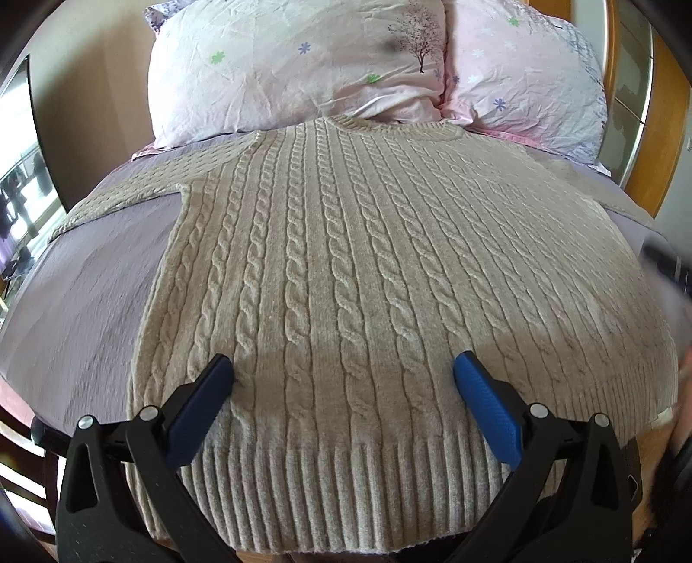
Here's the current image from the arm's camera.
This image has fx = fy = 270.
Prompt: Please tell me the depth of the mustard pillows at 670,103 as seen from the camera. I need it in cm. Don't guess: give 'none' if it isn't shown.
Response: none

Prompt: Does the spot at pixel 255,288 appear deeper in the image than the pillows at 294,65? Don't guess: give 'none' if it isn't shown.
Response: no

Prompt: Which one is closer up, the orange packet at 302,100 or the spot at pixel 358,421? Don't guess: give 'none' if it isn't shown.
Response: none

